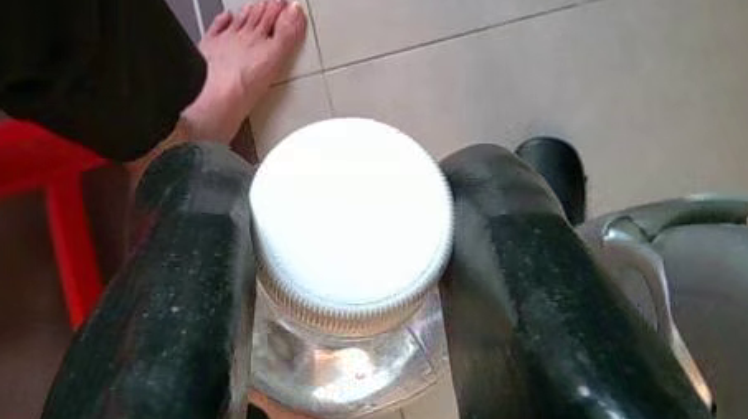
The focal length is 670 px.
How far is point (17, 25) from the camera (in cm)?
29.0
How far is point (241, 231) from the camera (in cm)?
7.5
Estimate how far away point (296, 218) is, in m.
0.085
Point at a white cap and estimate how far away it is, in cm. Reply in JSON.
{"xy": [350, 198], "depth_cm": 8.6}
